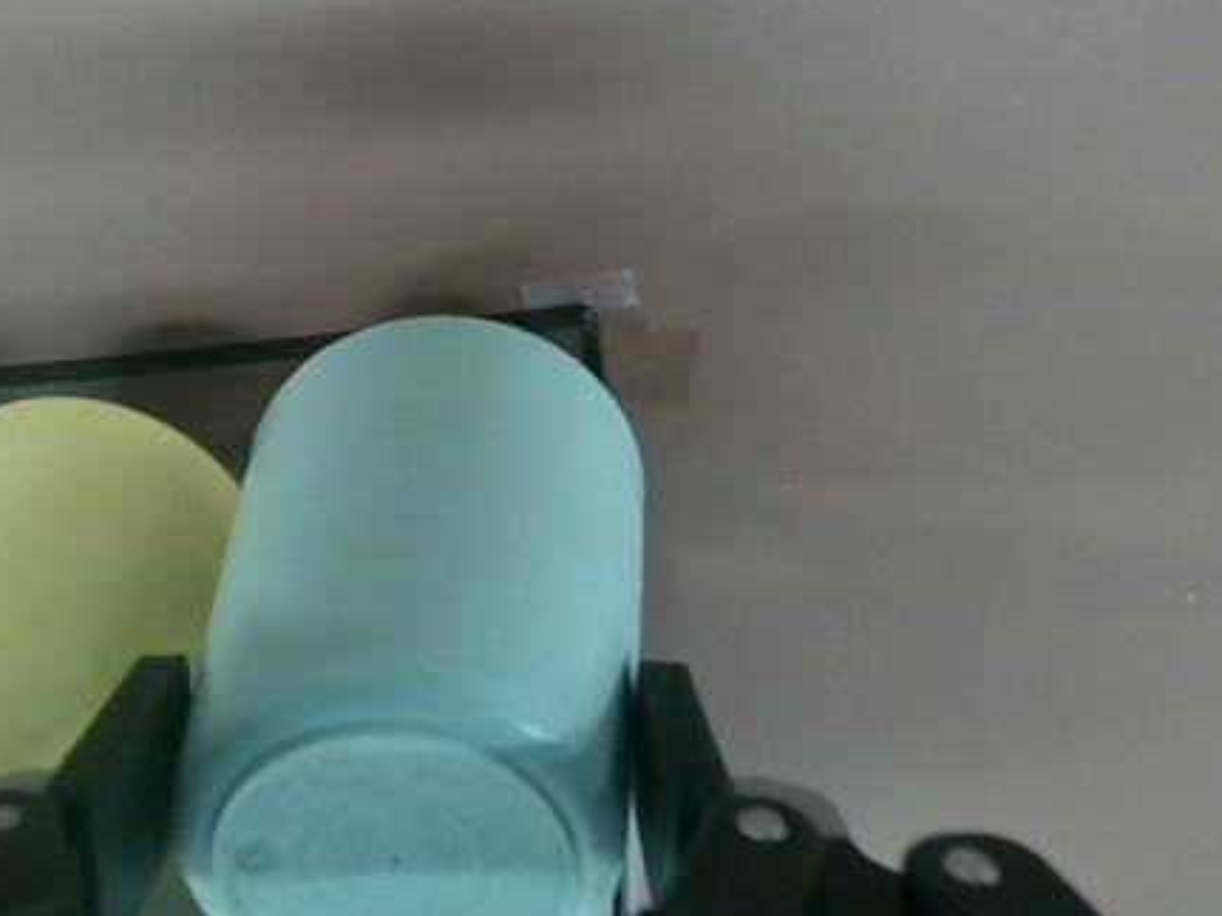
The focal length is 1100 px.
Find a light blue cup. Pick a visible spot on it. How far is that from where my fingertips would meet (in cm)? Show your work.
Where the fingertips would meet: at (419, 713), depth ≈ 16.4 cm
Light blue cup: at (401, 798), depth ≈ 12.6 cm
Forward = object depth - fingertip depth = 12.6 - 16.4 = -3.8 cm
Right of the fingertips ≈ 0.0 cm
Down from the fingertips ≈ -0.4 cm
Total distance = √(forward² + right² + down²) = √((-3.8)² + 0.0² + (-0.4)²) = 3.8 cm
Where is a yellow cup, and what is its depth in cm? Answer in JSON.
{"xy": [52, 551], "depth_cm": 19.4}
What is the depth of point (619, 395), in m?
0.303
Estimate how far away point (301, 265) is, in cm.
29.6
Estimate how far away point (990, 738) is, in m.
0.334
